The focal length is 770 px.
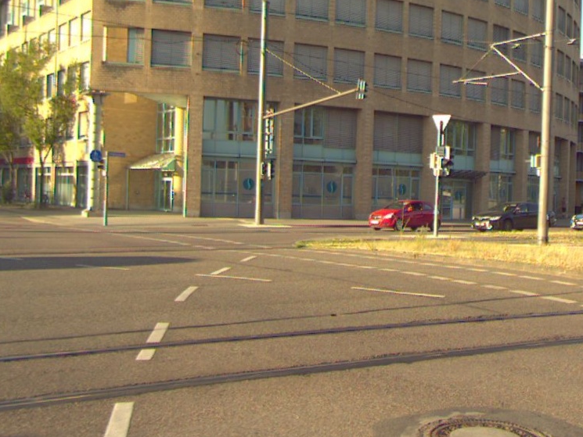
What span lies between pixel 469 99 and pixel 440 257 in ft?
129

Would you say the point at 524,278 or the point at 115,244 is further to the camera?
the point at 115,244

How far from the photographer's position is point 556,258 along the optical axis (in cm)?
1594

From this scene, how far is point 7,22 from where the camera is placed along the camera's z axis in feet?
251

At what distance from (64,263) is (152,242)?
6566 millimetres

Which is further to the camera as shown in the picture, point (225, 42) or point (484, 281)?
point (225, 42)

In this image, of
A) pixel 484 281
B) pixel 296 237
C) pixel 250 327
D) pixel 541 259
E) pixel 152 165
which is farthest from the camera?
pixel 152 165

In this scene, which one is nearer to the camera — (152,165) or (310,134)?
(310,134)

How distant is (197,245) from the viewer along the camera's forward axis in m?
19.2

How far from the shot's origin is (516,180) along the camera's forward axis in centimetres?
5845

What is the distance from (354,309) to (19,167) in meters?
67.8

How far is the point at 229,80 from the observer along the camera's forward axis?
45.4 meters

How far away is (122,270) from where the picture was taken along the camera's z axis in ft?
42.0

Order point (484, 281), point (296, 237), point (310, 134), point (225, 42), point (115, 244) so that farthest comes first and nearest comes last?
point (310, 134), point (225, 42), point (296, 237), point (115, 244), point (484, 281)

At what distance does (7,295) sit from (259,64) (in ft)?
108

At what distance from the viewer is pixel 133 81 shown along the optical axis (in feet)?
145

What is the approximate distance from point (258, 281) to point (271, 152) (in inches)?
1407

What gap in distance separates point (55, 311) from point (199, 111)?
124ft

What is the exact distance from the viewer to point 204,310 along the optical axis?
29.6 feet

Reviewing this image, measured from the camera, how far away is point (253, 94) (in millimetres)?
46542

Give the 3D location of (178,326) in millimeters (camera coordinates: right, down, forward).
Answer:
(-1158, 1075, 8142)

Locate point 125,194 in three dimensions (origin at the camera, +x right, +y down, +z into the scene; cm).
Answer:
(-1161, -165, 5523)

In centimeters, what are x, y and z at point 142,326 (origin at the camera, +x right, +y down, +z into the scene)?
(-151, 106, 804)
